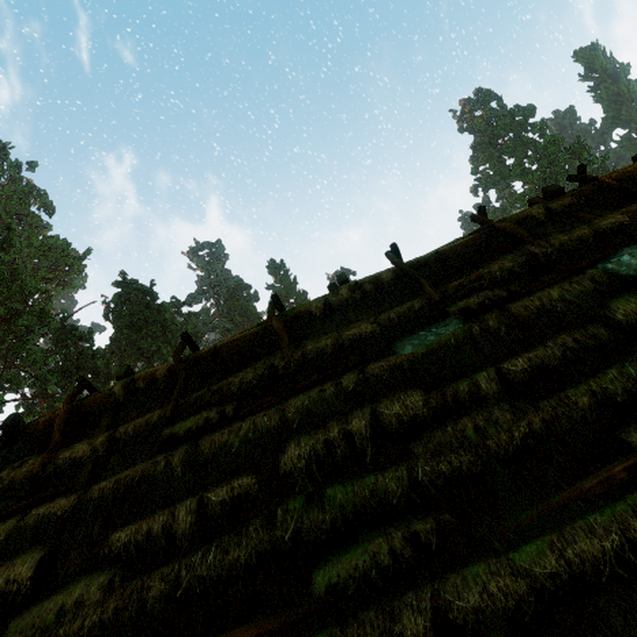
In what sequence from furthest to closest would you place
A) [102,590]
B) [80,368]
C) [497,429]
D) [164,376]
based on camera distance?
1. [80,368]
2. [164,376]
3. [102,590]
4. [497,429]

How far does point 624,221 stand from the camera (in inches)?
229

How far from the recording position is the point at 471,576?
9.55 feet

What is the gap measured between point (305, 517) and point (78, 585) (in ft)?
7.48

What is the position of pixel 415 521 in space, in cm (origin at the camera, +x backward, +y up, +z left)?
(-345, -157, -77)

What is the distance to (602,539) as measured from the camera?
276 centimetres

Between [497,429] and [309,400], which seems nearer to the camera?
[497,429]

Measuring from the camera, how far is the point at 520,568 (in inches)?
112

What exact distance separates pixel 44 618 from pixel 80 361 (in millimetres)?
42550

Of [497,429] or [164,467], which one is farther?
[164,467]

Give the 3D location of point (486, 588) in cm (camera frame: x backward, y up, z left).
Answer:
(-282, -171, -108)

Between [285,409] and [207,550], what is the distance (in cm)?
167

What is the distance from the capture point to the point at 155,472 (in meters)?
5.26

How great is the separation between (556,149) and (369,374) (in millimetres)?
74551

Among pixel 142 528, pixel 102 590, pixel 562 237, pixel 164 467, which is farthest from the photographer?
pixel 562 237

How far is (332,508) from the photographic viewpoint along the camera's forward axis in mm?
3902

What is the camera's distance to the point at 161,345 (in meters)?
49.5

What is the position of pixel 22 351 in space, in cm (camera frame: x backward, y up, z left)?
(-4165, -282, 2650)

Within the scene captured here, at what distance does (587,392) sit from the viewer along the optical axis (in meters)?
3.73

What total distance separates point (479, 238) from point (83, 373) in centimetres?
4285

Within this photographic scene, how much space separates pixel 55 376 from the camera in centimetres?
4132

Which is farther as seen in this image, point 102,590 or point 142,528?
point 142,528

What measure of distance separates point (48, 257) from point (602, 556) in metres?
60.2
